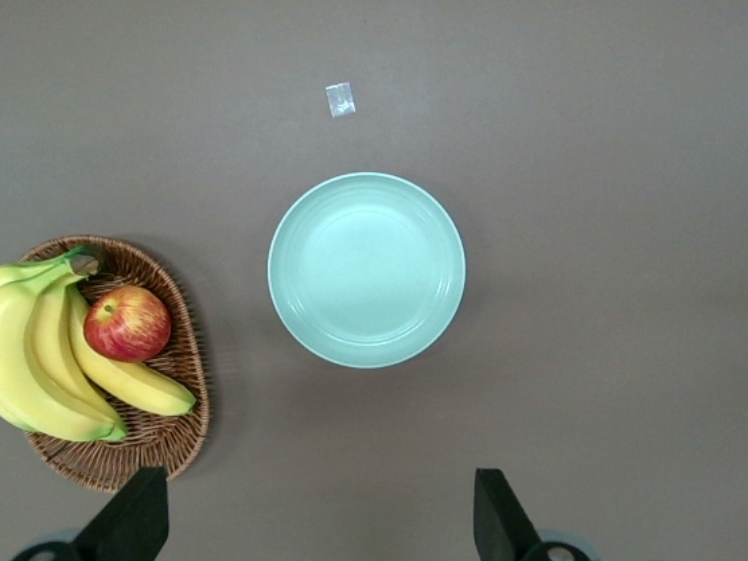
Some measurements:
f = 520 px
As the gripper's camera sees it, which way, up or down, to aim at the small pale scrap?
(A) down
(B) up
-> (B)
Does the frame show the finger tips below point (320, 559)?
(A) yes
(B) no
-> (B)
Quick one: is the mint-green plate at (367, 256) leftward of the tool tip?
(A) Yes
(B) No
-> (B)
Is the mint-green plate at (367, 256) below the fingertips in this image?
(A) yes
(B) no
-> (B)
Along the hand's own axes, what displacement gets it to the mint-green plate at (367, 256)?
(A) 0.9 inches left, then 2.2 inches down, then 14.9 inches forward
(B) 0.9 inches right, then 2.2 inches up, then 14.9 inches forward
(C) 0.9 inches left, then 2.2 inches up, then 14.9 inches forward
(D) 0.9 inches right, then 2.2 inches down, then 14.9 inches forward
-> (B)
